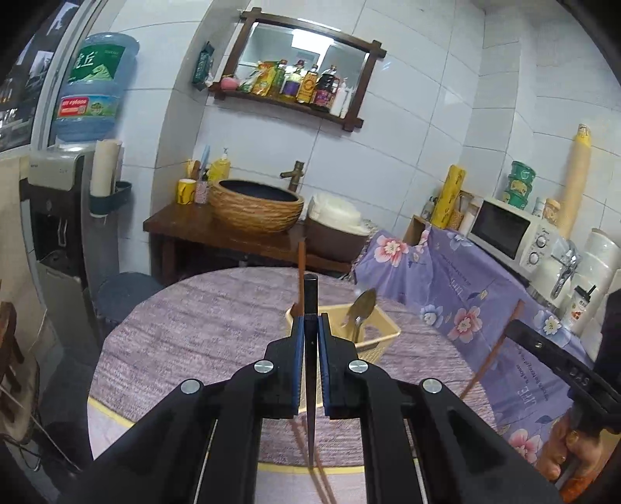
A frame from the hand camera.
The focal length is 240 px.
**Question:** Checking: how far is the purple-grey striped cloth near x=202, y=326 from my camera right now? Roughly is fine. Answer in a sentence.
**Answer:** The purple-grey striped cloth near x=202, y=326 lies at roughly 393 mm from the camera.

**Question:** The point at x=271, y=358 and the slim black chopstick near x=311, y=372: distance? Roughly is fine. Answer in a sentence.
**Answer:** The vector from the point at x=271, y=358 to the slim black chopstick near x=311, y=372 has a length of 48 mm.

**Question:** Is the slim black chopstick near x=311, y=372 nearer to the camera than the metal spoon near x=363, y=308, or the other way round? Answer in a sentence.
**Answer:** Of the metal spoon near x=363, y=308 and the slim black chopstick near x=311, y=372, the lower depth value goes to the slim black chopstick.

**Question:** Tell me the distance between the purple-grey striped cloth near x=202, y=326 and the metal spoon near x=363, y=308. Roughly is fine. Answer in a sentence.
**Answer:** Going straight from the purple-grey striped cloth near x=202, y=326 to the metal spoon near x=363, y=308 covers 286 mm.

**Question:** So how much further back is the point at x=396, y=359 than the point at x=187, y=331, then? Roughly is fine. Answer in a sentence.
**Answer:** Compared with the point at x=187, y=331, the point at x=396, y=359 is farther from the lens by 87 mm.

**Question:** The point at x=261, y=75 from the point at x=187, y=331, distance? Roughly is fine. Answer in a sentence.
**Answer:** Measured point to point, the point at x=261, y=75 and the point at x=187, y=331 are 1072 mm apart.

